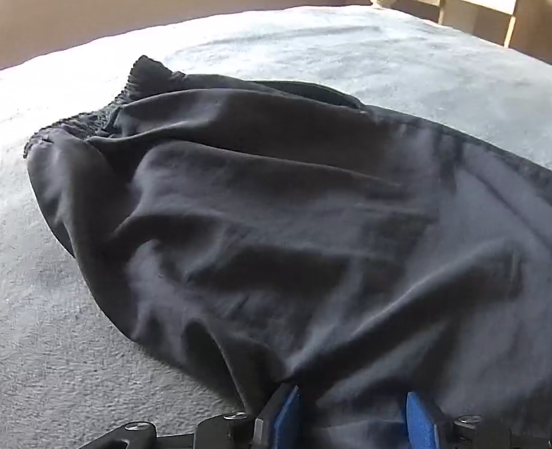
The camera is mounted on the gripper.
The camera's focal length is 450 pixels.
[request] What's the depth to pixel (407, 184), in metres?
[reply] 0.258 m or so.
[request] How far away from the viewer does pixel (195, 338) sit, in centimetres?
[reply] It's 15.6 cm away.
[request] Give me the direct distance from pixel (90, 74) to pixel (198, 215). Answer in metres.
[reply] Straight line: 0.430 m.
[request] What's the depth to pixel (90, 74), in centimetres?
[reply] Its depth is about 52.2 cm.
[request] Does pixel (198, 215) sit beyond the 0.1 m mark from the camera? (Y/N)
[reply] Y
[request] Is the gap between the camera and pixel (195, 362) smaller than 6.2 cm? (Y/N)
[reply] N
